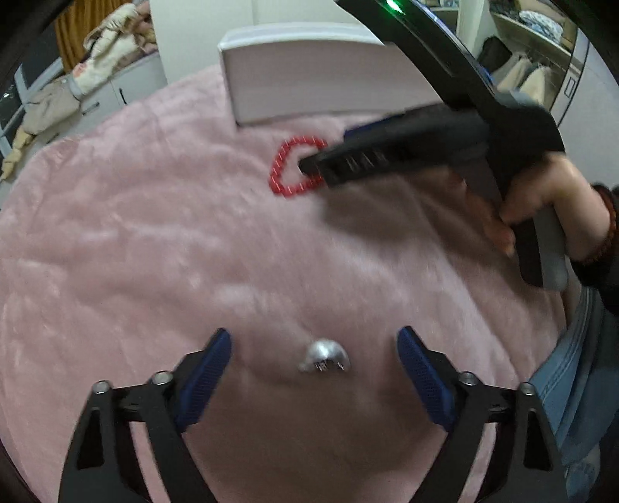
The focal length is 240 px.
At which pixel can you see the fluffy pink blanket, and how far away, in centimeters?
(135, 240), 15.7 centimeters

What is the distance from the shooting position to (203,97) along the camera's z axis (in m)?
0.261

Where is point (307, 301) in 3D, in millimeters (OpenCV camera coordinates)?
(-3, 21, 146)

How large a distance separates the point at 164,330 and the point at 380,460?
6.12 inches

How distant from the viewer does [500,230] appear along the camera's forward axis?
0.116 metres

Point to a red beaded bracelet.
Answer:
[288, 167]

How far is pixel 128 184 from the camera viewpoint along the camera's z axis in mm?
186

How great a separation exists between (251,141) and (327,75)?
0.354 ft

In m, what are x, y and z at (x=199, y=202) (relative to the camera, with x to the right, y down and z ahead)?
(-0.096, -0.055, 0.181)

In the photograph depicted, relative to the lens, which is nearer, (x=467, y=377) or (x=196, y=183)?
(x=467, y=377)

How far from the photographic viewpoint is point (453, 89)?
0.216ft

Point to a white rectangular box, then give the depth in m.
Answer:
(310,77), 0.187 m

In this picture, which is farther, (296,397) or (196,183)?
(196,183)

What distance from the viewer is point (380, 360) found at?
0.128 metres

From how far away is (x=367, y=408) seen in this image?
11.5 cm

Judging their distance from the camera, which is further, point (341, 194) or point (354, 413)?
point (341, 194)

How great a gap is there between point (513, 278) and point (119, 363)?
12.32 inches

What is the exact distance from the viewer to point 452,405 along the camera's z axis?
6.0 cm

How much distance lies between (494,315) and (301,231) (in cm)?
16.1

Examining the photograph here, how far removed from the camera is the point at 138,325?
0.129 meters
